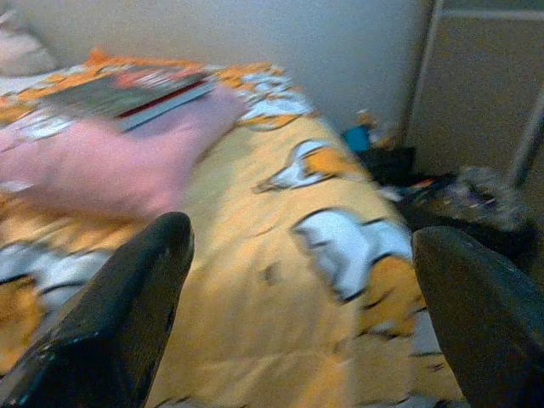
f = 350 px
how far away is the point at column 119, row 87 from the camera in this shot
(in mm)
488

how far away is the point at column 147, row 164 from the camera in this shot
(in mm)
402

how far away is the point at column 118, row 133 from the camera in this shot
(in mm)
416

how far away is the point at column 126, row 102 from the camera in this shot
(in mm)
448

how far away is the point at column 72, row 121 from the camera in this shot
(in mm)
425

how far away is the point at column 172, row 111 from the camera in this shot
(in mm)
479

